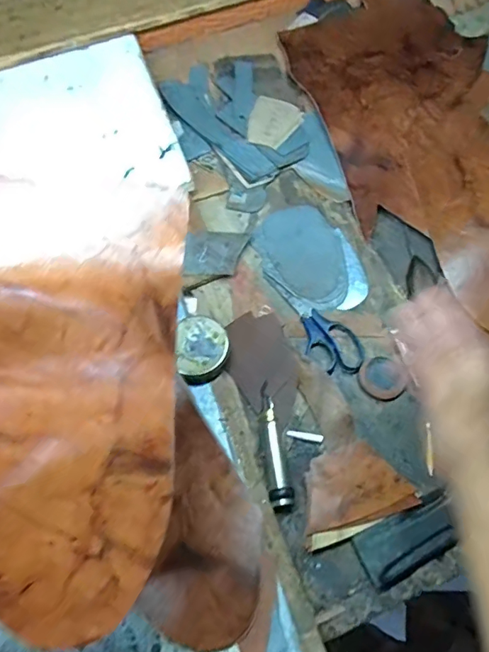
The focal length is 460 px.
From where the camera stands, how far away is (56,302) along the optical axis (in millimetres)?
285

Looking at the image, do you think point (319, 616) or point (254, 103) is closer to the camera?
point (319, 616)

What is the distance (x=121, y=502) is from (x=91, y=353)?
10.3 centimetres

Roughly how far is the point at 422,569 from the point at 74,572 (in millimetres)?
363

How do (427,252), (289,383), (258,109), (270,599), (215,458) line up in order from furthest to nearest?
(258,109) > (427,252) > (289,383) > (215,458) > (270,599)

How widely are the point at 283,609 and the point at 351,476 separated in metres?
0.149

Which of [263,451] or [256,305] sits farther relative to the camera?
[256,305]

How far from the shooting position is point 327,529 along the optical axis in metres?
0.488

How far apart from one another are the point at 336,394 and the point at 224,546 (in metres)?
0.210

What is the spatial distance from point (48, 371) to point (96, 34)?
2.159ft

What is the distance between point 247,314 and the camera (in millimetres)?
603

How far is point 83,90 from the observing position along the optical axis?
0.714 metres

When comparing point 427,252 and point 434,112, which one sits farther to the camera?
point 434,112

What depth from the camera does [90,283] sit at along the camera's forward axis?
0.285m

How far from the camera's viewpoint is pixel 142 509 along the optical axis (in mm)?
310

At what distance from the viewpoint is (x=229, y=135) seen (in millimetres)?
711

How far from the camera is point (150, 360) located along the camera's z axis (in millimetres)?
301

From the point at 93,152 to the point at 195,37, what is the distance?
31.5cm

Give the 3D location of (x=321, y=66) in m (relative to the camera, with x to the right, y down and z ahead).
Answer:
(0.124, -0.417, 0.741)

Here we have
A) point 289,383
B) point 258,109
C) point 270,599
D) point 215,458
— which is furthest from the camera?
point 258,109

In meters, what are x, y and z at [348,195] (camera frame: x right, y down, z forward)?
(0.153, -0.192, 0.678)

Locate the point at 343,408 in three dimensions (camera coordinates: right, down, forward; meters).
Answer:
(0.117, 0.098, 0.544)

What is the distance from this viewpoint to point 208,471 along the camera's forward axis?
496 mm
